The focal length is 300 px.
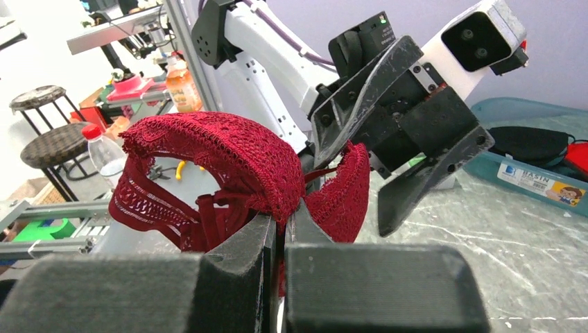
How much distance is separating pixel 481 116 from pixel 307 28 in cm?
45.8

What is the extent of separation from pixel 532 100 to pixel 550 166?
21.9cm

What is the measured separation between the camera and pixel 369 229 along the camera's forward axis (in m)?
0.572

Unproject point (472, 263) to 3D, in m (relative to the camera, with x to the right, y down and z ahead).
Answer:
(0.283, 0.160, 0.488)

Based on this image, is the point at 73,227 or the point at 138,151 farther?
the point at 73,227

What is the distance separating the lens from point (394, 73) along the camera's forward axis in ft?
0.743

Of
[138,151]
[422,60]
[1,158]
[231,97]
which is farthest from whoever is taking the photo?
[1,158]

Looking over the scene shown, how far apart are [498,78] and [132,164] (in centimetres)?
84.7

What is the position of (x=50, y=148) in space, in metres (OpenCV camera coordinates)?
(-1.176, -0.077, 1.403)

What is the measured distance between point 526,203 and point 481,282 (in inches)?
8.25

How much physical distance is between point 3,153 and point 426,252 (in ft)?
10.017

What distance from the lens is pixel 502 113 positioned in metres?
0.715

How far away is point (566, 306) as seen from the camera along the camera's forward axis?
416mm

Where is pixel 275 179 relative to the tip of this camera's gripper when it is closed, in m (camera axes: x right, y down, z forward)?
(-0.003, -0.013, -0.036)

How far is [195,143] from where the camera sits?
127mm

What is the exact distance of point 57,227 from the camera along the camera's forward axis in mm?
706

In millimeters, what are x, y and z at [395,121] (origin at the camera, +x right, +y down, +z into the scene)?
(83, -38, 260)

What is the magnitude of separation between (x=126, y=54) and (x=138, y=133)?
4.777 ft

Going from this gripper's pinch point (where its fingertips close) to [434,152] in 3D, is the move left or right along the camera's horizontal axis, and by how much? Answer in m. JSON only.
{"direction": "right", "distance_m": 0.120}

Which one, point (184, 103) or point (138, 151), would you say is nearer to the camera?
point (138, 151)

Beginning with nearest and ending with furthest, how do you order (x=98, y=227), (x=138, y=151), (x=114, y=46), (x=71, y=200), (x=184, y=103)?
(x=138, y=151), (x=98, y=227), (x=184, y=103), (x=114, y=46), (x=71, y=200)

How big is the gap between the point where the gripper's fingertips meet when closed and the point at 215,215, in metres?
0.035

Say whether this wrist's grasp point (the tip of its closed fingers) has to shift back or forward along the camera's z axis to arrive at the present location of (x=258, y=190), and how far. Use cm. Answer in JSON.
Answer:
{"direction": "back", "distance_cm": 3.3}

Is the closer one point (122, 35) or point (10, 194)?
point (122, 35)

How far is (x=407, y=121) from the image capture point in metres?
0.253

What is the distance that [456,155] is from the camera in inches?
9.38

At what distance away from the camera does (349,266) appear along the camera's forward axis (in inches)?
1.28
